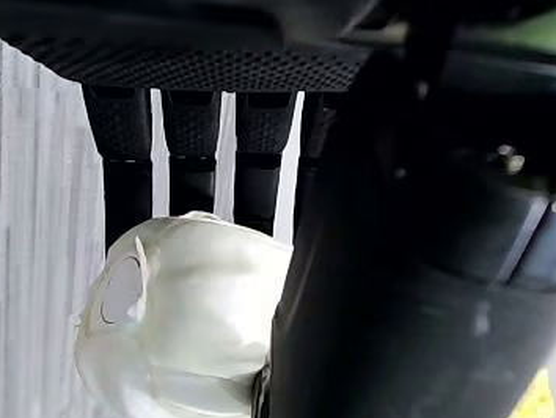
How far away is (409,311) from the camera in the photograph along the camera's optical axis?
0.189ft

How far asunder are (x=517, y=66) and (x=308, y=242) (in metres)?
0.032

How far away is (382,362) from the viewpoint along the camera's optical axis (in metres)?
0.061

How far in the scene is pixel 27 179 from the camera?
1.020 m

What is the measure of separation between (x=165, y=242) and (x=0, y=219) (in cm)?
101.8

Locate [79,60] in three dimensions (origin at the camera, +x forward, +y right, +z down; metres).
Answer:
(0.082, -0.035, -0.026)

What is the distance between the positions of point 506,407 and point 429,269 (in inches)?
0.94

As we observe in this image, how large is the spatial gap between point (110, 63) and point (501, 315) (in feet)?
0.243

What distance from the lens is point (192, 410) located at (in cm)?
10.8

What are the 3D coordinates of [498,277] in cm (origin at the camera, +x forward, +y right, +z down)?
(5.5, 2.4, 0.8)

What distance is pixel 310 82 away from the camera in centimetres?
9.7

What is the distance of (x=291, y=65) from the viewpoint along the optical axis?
89 millimetres

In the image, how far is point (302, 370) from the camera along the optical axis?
0.224ft

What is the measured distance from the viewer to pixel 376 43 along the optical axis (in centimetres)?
6.5

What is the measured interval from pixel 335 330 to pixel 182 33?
0.043 m

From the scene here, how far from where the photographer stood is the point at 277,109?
0.142m

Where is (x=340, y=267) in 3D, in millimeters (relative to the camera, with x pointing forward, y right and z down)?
(61, 8, 8)

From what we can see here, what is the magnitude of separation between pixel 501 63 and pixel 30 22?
57mm
